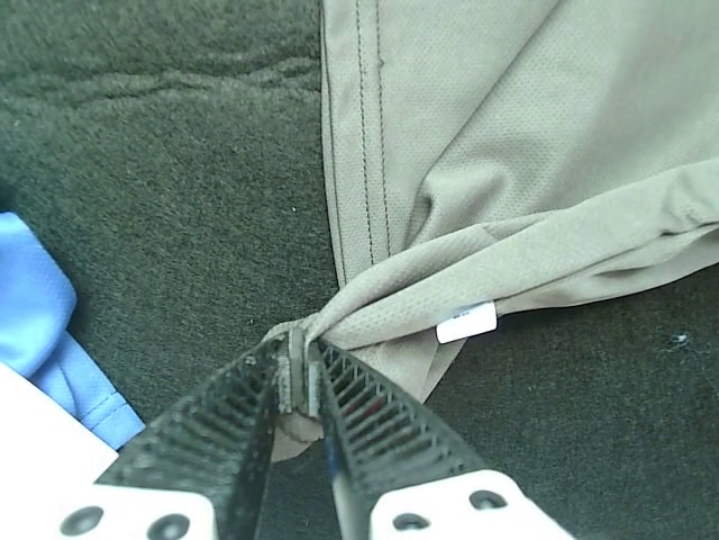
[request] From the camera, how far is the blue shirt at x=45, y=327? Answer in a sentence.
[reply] The blue shirt at x=45, y=327 sits 17.3 cm from the camera.
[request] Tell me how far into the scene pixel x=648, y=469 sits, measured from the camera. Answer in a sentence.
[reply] From where the picture was taken, pixel x=648, y=469 is about 20.4 cm away.
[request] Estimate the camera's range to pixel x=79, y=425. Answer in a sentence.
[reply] The scene depth at pixel x=79, y=425 is 18.2 cm.
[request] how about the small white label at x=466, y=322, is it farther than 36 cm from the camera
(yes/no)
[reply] No
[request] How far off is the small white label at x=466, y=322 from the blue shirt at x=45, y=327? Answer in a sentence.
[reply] The blue shirt at x=45, y=327 and the small white label at x=466, y=322 sit about 13.9 cm from each other.
